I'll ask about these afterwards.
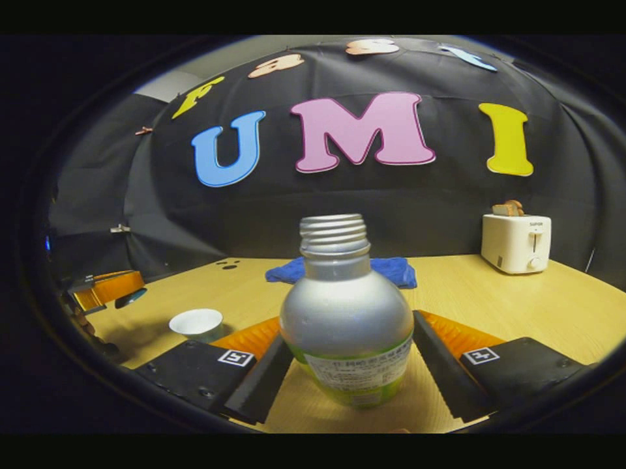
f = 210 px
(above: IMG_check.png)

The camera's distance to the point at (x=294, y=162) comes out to 24.0 in.
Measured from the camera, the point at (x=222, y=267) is 28.2 in away.
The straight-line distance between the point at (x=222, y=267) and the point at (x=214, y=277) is 4.0 in.
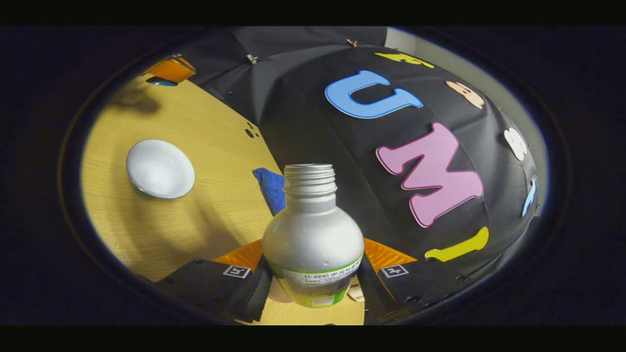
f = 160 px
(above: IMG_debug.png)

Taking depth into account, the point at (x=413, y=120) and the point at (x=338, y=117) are 11.5 in apart.
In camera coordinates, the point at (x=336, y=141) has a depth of 22.5 in.
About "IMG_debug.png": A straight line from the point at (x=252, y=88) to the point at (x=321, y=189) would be 31.4 in long.
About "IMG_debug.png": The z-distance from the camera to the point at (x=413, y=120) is 17.3 in.
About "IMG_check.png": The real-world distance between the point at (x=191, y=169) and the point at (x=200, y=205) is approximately 6.7 in.
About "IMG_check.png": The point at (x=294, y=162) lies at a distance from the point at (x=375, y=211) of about 11.5 in.
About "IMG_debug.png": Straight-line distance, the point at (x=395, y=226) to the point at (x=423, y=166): 9.5 in.
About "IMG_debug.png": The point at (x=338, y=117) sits 22.2 in from the camera.
